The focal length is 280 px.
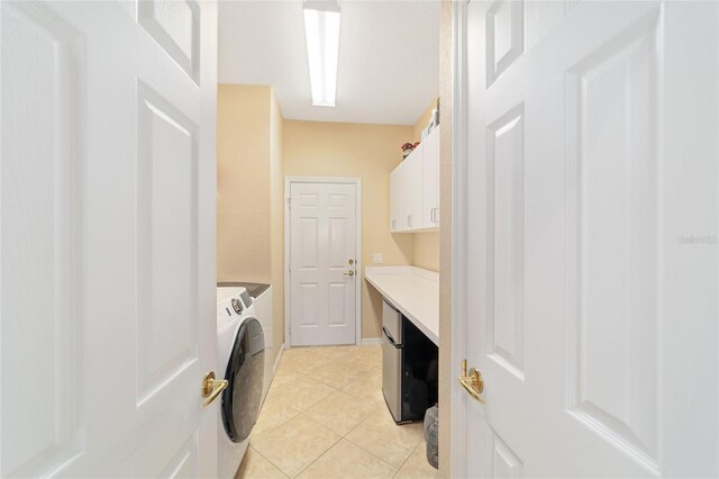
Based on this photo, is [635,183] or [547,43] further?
[547,43]

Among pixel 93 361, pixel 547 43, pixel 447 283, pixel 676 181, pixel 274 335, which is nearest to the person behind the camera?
pixel 676 181

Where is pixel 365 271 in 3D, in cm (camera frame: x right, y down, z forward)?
(8, 41, 358)

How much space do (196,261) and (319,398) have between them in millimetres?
2033

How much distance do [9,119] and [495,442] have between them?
1.10 meters

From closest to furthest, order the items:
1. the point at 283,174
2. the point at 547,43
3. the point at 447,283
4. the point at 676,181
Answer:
1. the point at 676,181
2. the point at 547,43
3. the point at 447,283
4. the point at 283,174

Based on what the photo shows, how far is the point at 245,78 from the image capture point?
258 cm

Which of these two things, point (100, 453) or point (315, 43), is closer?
point (100, 453)

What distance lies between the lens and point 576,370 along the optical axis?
0.50 meters

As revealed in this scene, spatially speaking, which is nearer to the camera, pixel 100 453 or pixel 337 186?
pixel 100 453

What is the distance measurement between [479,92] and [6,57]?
92 cm

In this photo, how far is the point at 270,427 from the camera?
1.95m

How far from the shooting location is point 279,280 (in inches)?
125

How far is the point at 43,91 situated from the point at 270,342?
2470mm

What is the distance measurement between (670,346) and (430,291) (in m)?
2.21

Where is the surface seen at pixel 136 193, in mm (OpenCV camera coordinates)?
(-417, -85, 525)

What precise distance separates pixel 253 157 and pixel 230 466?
7.72 feet

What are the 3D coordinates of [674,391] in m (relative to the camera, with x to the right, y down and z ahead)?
(0.40, 0.19, 0.36)

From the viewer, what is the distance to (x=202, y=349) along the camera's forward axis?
777 millimetres

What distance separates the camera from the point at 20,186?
35 centimetres

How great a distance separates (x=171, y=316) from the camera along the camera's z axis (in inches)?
24.8

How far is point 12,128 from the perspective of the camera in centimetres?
34

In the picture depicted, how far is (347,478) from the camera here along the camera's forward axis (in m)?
1.55
